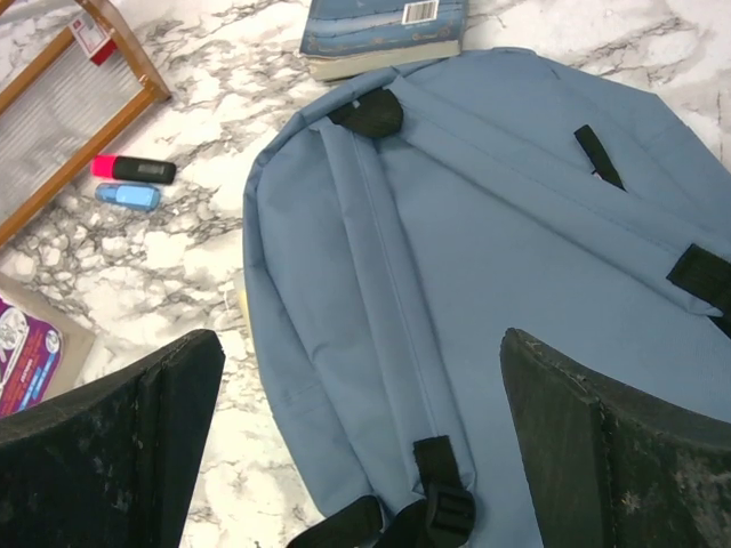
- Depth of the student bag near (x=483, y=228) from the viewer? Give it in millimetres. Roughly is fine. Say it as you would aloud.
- three hundred sixty-five millimetres
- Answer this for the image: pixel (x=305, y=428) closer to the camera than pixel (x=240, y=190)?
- yes
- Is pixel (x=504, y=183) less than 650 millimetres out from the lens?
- yes
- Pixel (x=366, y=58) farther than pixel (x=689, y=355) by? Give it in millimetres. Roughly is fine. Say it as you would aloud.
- one hundred fifty-six millimetres
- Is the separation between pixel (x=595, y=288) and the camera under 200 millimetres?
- no
